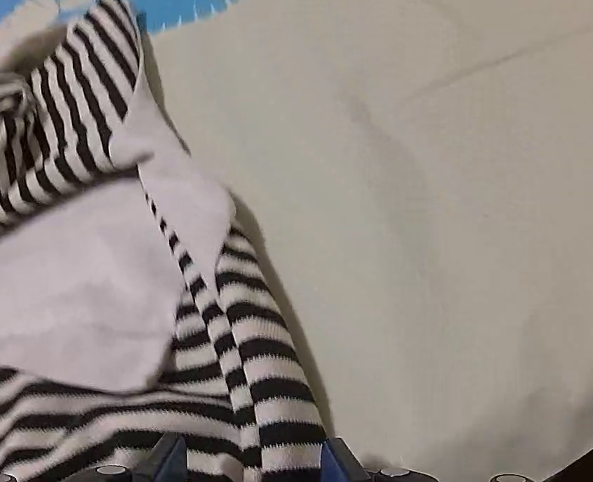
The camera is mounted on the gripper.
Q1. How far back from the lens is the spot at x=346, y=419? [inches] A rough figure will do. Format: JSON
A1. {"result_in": 7}

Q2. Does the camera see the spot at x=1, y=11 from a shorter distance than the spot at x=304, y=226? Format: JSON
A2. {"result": false}

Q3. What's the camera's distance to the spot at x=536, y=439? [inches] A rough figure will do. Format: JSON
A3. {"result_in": 7}

